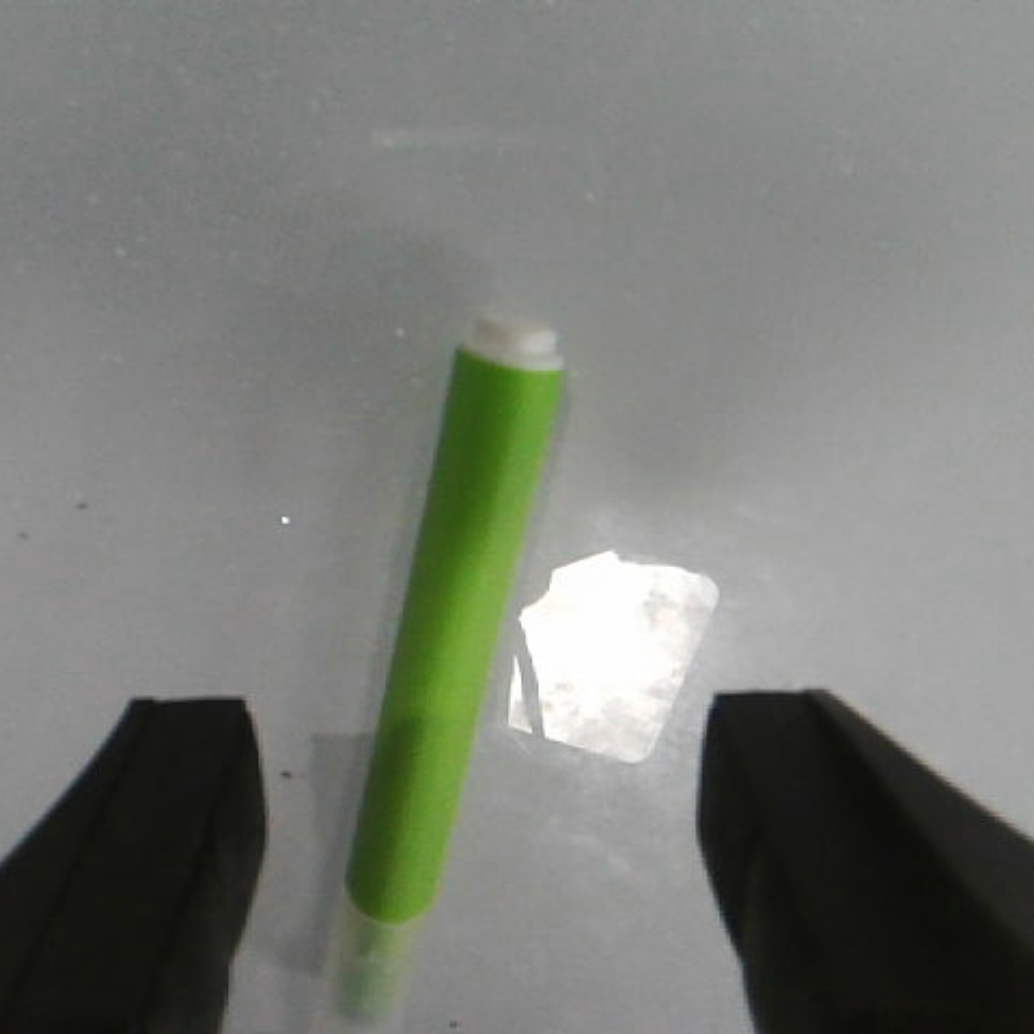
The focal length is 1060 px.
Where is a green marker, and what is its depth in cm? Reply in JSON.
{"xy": [509, 371], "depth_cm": 14.4}
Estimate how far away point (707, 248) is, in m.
0.153
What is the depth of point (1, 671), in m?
0.174
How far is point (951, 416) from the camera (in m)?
0.158
